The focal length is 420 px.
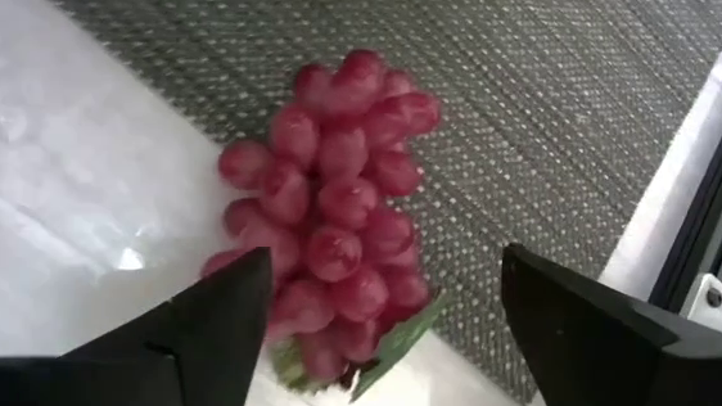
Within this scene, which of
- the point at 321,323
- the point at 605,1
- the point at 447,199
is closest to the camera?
the point at 321,323

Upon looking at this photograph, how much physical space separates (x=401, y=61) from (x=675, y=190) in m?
0.170

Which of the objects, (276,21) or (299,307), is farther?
(276,21)

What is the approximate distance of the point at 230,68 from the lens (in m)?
0.173

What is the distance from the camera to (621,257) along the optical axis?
0.218m

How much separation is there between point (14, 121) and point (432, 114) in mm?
154

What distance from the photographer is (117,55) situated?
0.532ft

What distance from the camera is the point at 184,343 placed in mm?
62

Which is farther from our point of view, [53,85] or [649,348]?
[53,85]

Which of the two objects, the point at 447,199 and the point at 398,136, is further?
the point at 447,199

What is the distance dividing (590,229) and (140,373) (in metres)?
0.218

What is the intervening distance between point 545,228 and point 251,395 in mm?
153

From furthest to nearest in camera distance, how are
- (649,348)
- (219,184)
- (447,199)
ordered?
(447,199) → (219,184) → (649,348)

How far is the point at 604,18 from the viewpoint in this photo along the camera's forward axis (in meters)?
0.231

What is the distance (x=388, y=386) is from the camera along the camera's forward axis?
0.178 metres

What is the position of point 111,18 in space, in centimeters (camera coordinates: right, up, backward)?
(-9.9, 7.3, -16.3)

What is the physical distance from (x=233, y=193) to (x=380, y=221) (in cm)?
6.6

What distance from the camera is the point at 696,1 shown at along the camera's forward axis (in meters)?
0.251

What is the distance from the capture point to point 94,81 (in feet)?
0.522

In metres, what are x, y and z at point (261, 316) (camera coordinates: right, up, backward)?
(-0.023, -0.026, -0.096)

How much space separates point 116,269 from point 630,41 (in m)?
0.279

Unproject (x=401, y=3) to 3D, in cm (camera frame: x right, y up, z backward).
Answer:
(1.9, 9.4, -19.7)

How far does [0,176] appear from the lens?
0.485 ft
